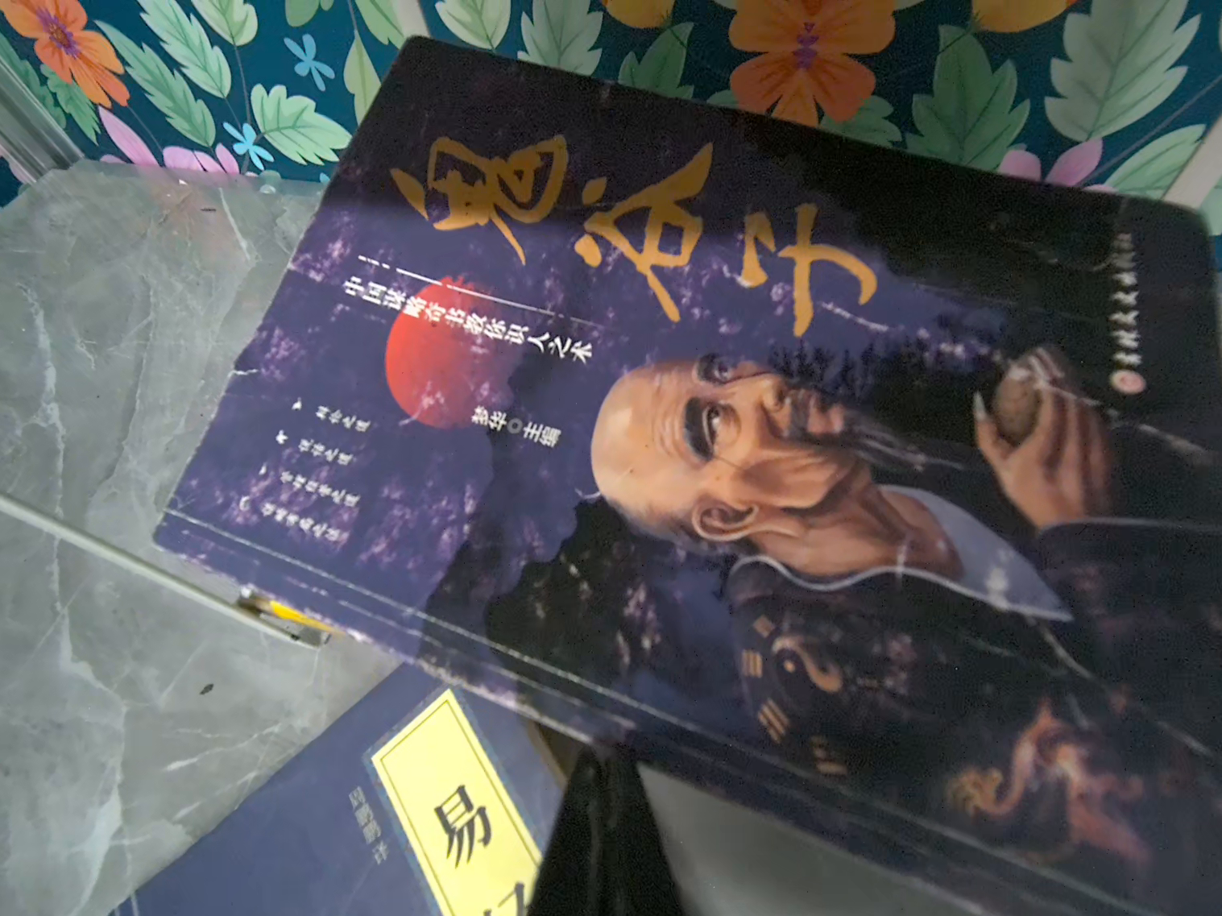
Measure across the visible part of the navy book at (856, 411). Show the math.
Real size ≈ 14.9 cm
Edge pixels: (694, 782), (963, 168)
Size in the image = √((963 − 694)² + (782 − 168)²) = 670 px
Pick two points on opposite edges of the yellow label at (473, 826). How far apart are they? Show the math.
Real size ≈ 3.2 cm
Edge pixels: (415, 853), (515, 807)
Size in the image = √((515 − 415)² + (853 − 807)²) = 110 px
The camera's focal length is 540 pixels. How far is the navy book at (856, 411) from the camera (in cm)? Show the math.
Distance from the camera = focal length × real size ÷ size in the image = 540 × 14.9 ÷ 670 = 12.0 cm
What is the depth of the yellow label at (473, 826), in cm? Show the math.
Distance from the camera = focal length × real size ÷ size in the image = 540 × 3.2 ÷ 110 = 15.7 cm
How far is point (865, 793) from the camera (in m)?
0.092
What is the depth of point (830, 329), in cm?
12.4
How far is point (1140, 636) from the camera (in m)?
0.095
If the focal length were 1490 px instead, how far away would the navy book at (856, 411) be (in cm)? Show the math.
Distance from the camera = focal length × real size ÷ size in the image = 1490 × 14.9 ÷ 670 = 33.1 cm
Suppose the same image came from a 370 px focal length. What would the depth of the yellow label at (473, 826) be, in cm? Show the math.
Distance from the camera = focal length × real size ÷ size in the image = 370 × 3.2 ÷ 110 = 10.8 cm
